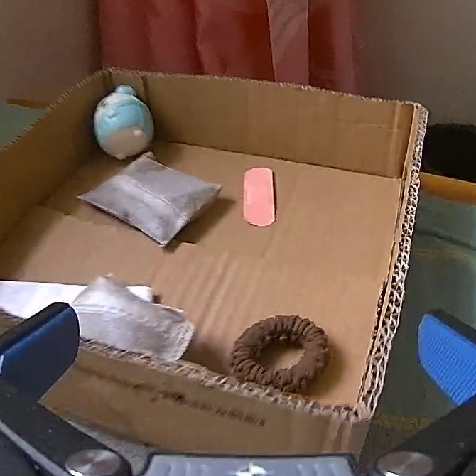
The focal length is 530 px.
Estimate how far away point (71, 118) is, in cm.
38.4
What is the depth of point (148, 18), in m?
0.698
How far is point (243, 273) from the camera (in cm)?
30.7
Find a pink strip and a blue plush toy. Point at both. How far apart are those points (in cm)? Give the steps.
Pink strip: at (260, 197), depth ~ 36.8 cm
Blue plush toy: at (123, 122), depth ~ 38.3 cm
Gap in the image plane ~ 11.5 cm
Depth gap = 38.3 - 36.8 = 1.5 cm
Straight-line distance = sqrt(gap in the image plane**2 + depth gap**2) = sqrt(11.5**2 + 1.5**2) = 11.6 cm
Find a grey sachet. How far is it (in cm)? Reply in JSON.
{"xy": [152, 199], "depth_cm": 33.5}
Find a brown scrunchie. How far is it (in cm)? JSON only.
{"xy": [280, 353], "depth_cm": 25.7}
